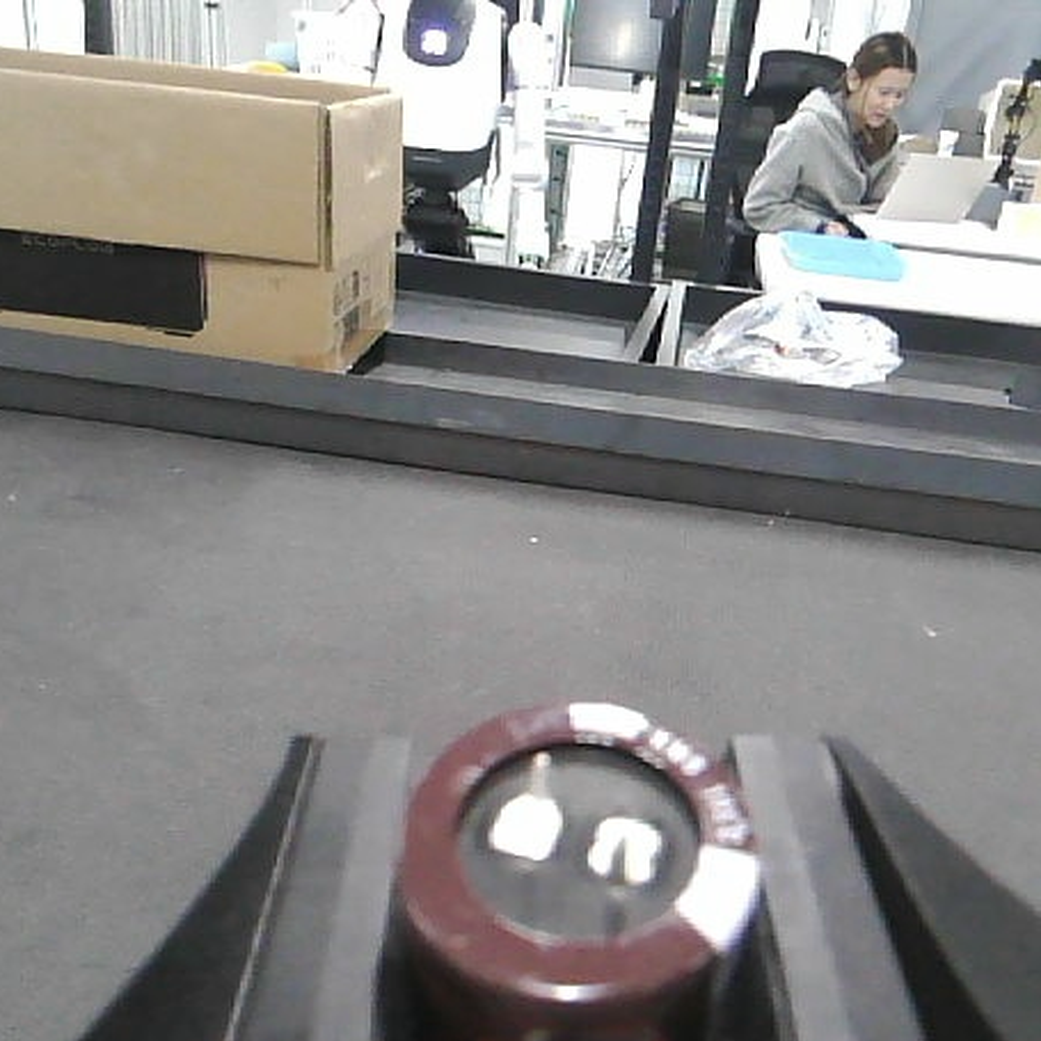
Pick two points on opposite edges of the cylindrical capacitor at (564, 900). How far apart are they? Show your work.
Real size ≈ 2.7 cm
Endpoints: (401, 900), (756, 900)
Size in the image = 756 − 401 = 355 px
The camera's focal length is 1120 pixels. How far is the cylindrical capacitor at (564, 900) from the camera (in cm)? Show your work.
Distance from the camera = focal length × real size ÷ size in the image = 1120 × 2.7 ÷ 355 = 8.5 cm
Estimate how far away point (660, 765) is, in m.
0.097
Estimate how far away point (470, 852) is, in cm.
8.9
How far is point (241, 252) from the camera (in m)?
0.981
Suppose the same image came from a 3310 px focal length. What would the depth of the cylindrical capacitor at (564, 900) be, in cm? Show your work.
Distance from the camera = focal length × real size ÷ size in the image = 3310 × 2.7 ÷ 355 = 25.2 cm
